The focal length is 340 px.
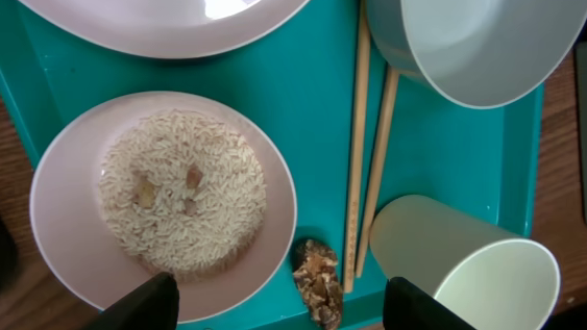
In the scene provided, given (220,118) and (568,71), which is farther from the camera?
(568,71)

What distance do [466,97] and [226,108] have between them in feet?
0.405

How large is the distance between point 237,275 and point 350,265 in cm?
8.9

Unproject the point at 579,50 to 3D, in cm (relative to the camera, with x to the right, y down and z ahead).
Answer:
(19.5, -7.8, 23.7)

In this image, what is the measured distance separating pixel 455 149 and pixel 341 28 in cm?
11.6

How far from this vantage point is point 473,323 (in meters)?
0.200

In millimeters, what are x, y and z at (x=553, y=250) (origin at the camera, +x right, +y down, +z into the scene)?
(223, 74, 294)

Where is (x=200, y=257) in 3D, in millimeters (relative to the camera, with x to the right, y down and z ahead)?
(-54, 54, 194)

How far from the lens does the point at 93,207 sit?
0.562ft

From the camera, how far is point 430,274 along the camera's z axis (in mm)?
169

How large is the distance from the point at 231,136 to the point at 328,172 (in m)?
0.068

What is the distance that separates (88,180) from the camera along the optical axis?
6.53 inches

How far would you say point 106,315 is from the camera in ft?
0.214

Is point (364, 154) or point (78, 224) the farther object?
point (364, 154)

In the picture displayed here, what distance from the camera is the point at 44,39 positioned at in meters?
0.164

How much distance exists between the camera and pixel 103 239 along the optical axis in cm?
17.3

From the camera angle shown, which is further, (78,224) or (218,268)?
(218,268)

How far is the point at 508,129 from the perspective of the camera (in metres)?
0.240

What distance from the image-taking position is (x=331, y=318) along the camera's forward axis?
0.216 m

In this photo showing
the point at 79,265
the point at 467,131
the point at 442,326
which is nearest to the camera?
the point at 442,326

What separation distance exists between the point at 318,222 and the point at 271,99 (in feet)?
0.291

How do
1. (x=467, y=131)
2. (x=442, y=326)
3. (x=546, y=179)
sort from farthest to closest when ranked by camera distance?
1. (x=546, y=179)
2. (x=467, y=131)
3. (x=442, y=326)

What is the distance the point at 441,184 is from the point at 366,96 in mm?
91
